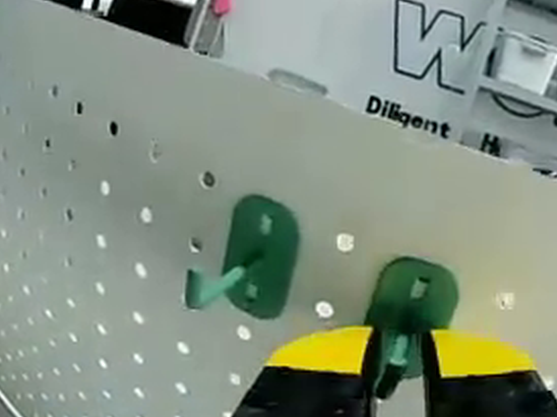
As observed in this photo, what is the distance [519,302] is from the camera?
110mm

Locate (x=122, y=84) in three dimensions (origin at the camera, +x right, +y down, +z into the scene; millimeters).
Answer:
(-63, -44, 157)

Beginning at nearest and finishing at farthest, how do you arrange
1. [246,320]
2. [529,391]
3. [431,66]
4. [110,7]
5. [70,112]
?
[529,391], [246,320], [70,112], [431,66], [110,7]

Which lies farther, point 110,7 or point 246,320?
point 110,7

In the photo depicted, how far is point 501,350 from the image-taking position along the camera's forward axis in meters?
0.088

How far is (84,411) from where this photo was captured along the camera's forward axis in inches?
9.68

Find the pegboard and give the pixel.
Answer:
[86,236]

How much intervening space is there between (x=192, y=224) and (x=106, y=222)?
5.0 cm

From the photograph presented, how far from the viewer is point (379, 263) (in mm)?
126

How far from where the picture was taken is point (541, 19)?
1921 mm

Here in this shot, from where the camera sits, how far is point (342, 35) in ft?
7.948

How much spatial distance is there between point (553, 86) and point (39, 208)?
213.0cm

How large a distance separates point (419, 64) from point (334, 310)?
245.5 cm

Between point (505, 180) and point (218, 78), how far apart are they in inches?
3.69

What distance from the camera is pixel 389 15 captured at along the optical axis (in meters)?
2.300

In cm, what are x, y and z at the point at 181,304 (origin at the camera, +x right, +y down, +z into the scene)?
(-4.0, 3.9, 16.8)

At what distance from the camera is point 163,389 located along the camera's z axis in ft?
0.628
